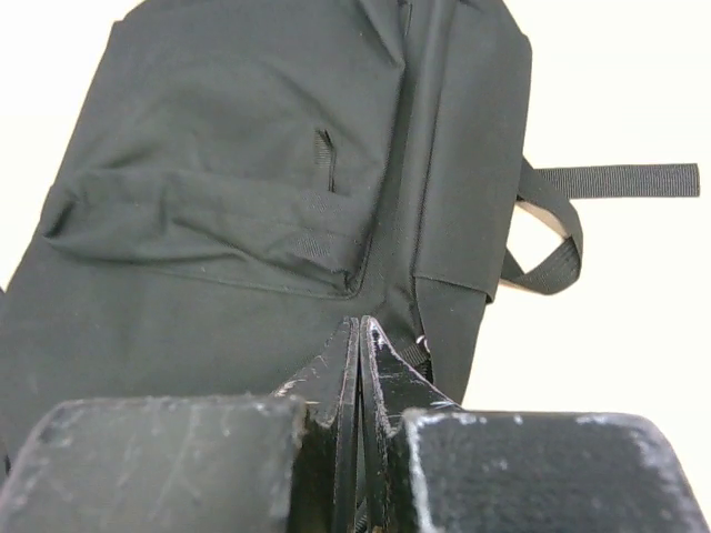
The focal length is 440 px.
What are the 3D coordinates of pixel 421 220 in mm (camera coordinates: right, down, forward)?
(29, -27, 224)

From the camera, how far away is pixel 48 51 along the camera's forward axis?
45.7 cm

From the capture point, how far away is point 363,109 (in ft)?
0.789

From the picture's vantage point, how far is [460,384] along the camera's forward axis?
22.3 cm

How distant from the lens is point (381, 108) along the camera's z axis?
23.9 cm

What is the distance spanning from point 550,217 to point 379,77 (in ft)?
0.495

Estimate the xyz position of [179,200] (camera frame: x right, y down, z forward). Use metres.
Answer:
(-0.110, -0.043, 0.258)

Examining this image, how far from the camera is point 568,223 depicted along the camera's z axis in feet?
0.958

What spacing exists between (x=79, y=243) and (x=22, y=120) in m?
0.276

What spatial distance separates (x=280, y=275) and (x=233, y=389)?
0.068m

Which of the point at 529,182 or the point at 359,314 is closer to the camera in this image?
the point at 359,314

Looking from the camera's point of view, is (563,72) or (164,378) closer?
(164,378)

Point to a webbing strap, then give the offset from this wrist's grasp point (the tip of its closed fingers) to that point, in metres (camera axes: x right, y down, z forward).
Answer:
(611, 178), offset (0.170, -0.083, 0.147)

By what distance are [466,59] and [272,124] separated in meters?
0.116

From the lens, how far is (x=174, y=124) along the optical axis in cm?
26.9

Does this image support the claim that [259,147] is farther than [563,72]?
No

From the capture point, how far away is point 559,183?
0.995ft

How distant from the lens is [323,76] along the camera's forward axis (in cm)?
24.9
